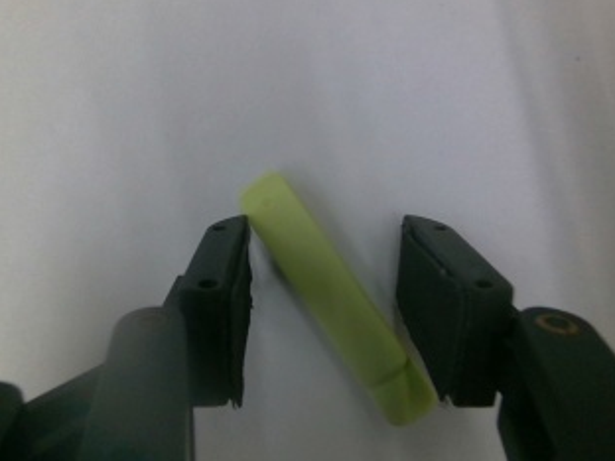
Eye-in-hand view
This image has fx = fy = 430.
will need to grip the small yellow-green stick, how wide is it 1.3cm
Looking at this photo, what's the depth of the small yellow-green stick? 10.3cm
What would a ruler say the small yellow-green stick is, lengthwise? 6.9cm
